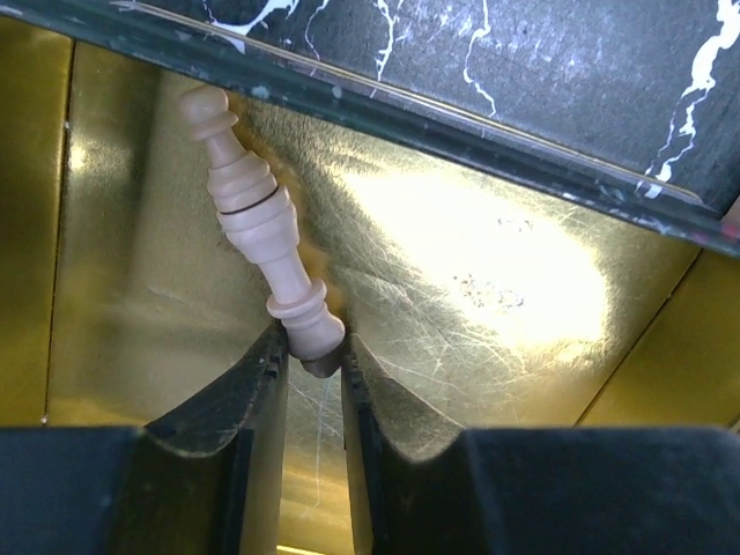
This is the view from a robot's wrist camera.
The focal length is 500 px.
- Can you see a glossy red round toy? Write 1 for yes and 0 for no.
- 0
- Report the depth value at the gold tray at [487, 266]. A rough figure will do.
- 142 mm
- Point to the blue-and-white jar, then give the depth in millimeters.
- I'd need a view that shows the blue-and-white jar, and this one doesn't.
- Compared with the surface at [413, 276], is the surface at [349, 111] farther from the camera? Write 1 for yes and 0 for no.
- 0
